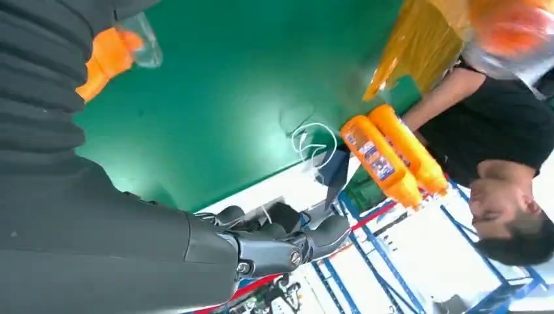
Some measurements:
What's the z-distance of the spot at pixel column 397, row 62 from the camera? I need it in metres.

About 0.562 m from the camera.

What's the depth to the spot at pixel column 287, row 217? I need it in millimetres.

The spot at pixel column 287, row 217 sits about 1129 mm away.

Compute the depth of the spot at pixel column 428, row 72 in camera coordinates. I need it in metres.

It's 0.488 m away.

